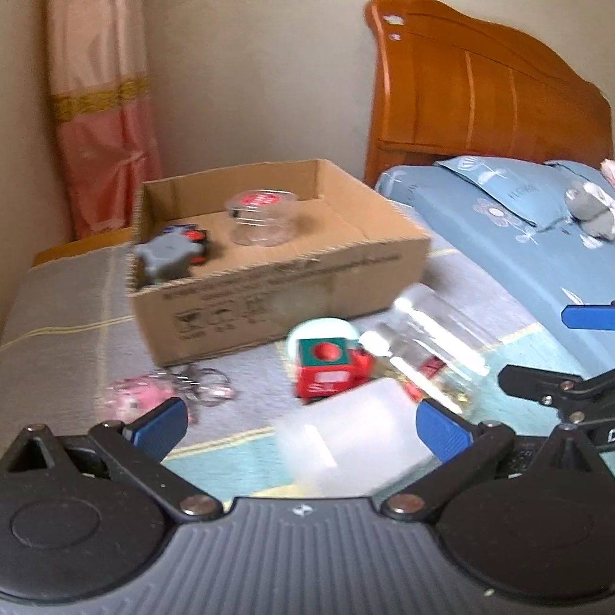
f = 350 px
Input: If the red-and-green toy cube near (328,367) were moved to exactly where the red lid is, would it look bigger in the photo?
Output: no
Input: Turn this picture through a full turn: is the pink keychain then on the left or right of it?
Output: left
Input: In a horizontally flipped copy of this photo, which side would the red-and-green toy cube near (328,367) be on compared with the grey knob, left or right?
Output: left
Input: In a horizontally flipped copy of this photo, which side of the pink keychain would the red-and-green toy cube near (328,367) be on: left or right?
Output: left
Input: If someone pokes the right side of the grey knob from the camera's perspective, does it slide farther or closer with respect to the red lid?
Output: farther
